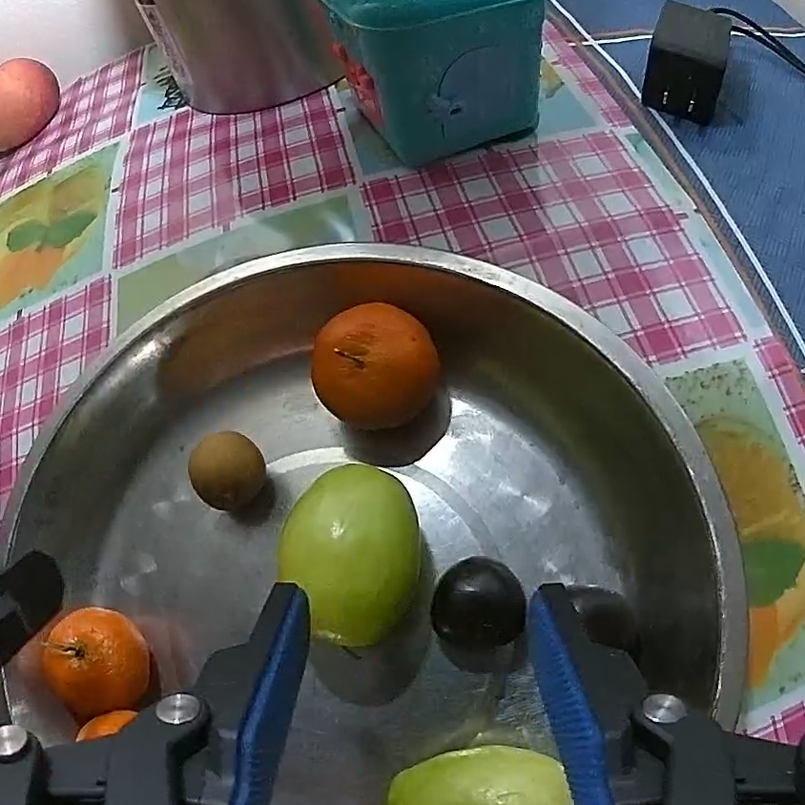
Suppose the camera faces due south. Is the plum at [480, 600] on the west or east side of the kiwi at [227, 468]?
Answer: West.
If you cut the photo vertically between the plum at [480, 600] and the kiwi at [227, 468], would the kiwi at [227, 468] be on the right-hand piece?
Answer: No.
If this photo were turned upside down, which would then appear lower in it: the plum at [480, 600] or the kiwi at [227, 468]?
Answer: The kiwi.
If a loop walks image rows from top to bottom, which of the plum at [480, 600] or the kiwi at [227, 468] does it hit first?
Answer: The kiwi.
